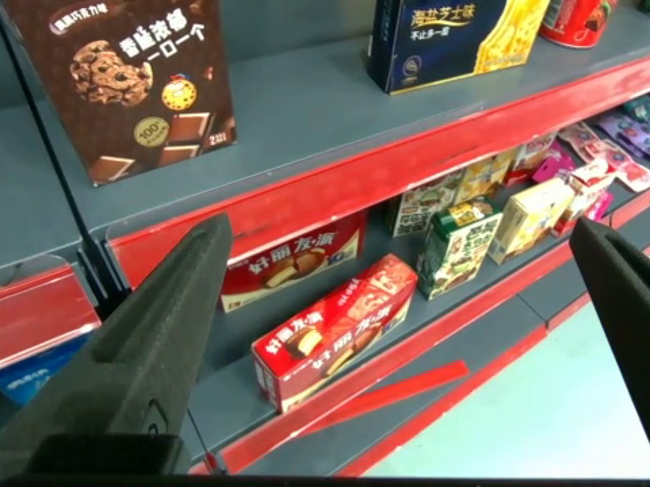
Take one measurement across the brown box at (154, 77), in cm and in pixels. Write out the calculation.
True size ≈ 9.6 cm
Edge pixels: (47, 92), (227, 68)
Size in pixels = √((227 − 47)² + (92 − 68)²) = 182 px
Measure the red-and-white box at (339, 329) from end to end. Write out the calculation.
True size ≈ 27.3 cm
Edge pixels: (259, 384), (416, 279)
Size in pixels = √((416 − 259)² + (384 − 279)²) = 189 px
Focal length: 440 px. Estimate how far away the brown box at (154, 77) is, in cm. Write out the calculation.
Depth = focal length × true size / size in pixels = 440 × 9.6 / 182 = 23.2 cm
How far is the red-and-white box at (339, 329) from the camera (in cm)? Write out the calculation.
Depth = focal length × true size / size in pixels = 440 × 27.3 / 189 = 63.6 cm
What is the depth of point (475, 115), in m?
0.378
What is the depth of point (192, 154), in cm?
29.7
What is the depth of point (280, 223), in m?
0.323
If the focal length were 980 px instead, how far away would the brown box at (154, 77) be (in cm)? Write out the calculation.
Depth = focal length × true size / size in pixels = 980 × 9.6 / 182 = 51.7 cm
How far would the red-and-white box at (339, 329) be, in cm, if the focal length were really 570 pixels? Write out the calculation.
Depth = focal length × true size / size in pixels = 570 × 27.3 / 189 = 82.3 cm
